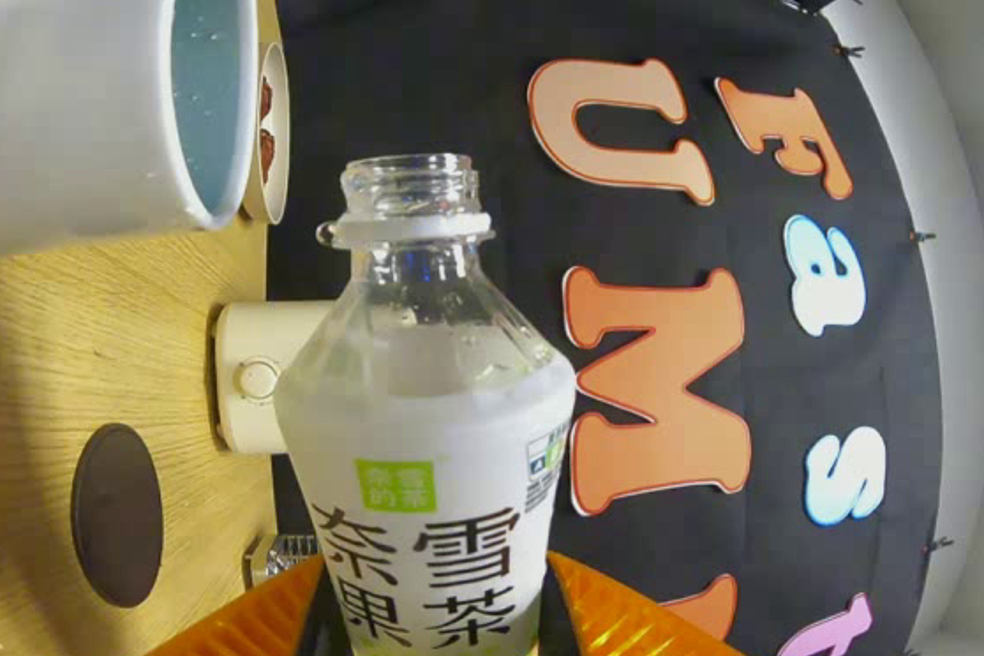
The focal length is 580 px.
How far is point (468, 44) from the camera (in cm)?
64.3
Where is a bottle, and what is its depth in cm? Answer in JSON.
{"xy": [425, 381], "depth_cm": 8.7}
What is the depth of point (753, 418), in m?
0.656
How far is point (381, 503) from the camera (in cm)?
9.0
